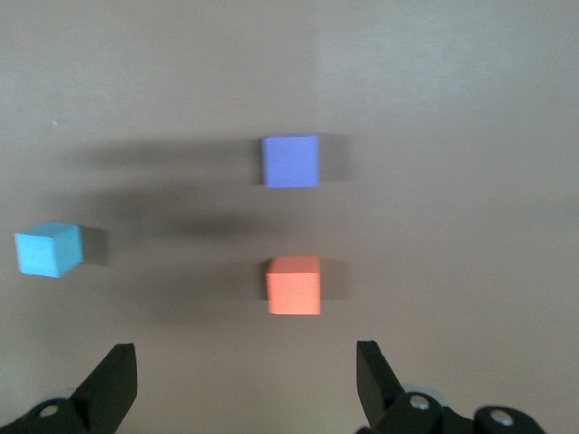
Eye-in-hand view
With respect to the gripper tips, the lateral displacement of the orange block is 43 mm right.
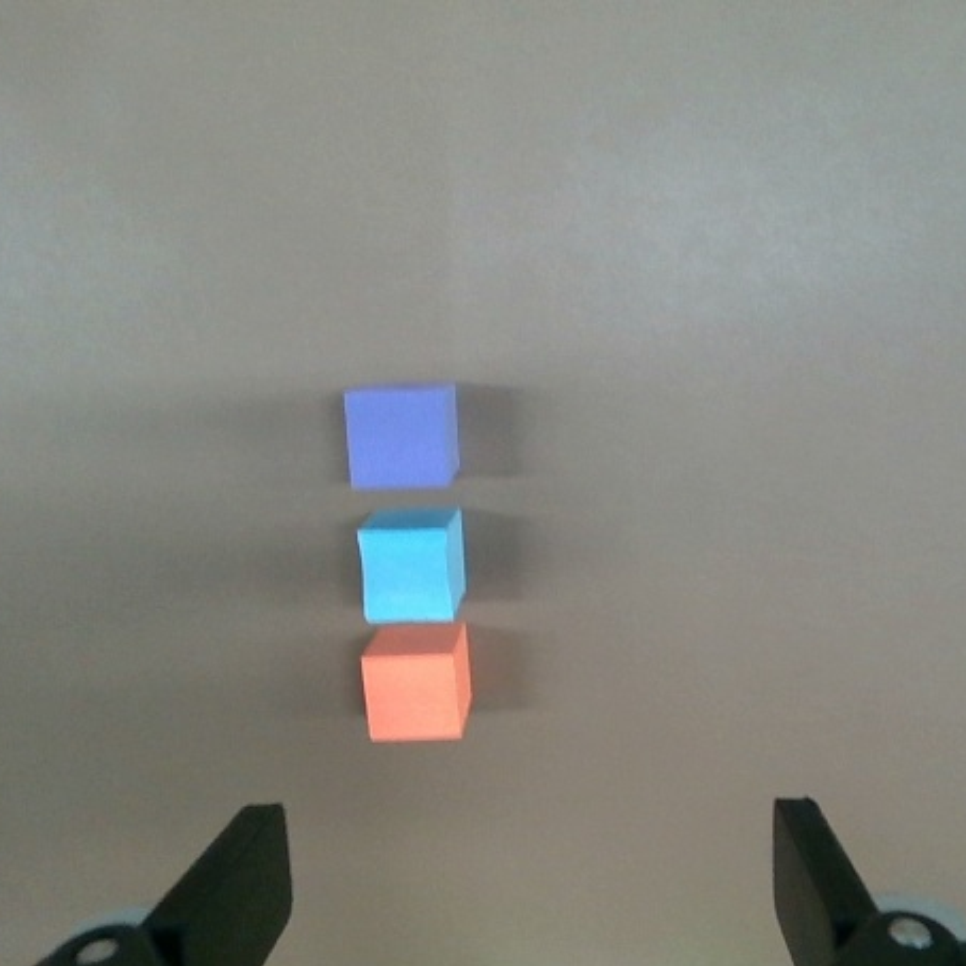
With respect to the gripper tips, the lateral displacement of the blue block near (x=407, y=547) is 99 mm left.
